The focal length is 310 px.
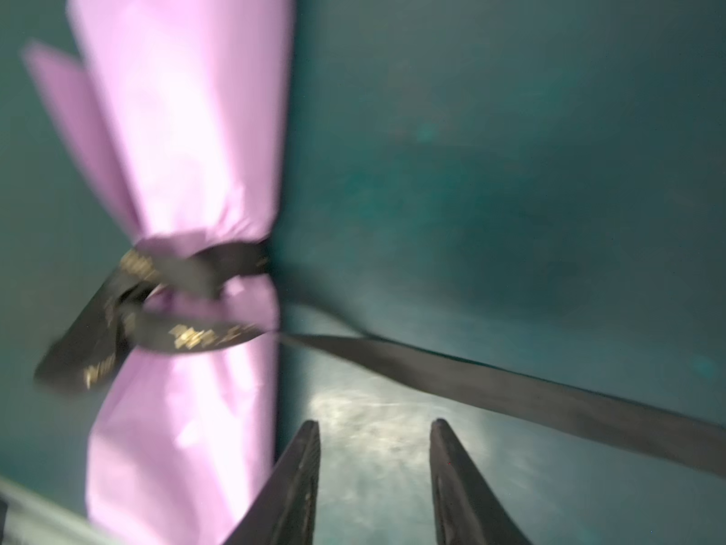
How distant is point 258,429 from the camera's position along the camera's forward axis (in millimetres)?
201

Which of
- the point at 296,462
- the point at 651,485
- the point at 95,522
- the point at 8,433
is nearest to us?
the point at 296,462

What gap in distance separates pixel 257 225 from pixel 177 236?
0.163 feet

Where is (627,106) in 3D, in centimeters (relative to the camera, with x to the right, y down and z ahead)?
(16.2, -9.5, 18.1)

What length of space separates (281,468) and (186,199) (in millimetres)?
178

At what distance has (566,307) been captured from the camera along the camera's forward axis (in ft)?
0.609

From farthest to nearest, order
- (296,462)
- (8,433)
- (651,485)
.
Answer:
(8,433)
(651,485)
(296,462)

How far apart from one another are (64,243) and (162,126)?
211 millimetres

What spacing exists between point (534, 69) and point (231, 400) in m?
0.281

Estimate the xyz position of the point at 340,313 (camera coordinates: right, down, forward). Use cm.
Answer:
(-1.6, 2.8, 22.6)

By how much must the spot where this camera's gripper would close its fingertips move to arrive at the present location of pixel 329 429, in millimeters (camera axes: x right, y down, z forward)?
(-25, 58, 128)

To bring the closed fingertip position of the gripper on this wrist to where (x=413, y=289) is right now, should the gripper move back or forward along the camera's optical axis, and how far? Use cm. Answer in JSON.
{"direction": "forward", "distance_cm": 11.7}

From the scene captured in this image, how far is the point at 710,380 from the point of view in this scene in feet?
0.540

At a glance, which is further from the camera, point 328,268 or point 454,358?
point 328,268

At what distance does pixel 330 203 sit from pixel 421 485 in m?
0.194

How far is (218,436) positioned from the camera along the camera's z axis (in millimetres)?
198

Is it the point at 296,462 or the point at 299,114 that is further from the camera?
the point at 299,114

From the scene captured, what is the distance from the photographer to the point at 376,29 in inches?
8.99

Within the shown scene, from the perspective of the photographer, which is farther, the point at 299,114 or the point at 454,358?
the point at 299,114

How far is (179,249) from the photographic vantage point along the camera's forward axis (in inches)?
7.80

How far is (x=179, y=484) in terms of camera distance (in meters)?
0.194

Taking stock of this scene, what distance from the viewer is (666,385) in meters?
0.170

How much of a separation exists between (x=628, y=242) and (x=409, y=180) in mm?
138

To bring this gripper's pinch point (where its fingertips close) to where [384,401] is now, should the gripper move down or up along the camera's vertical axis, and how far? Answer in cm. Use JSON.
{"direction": "down", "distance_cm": 3.6}

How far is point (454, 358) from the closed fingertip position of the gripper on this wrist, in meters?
0.123

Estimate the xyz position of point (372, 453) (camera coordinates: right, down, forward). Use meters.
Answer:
(0.007, 0.117, 0.214)

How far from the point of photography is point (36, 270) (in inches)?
12.51
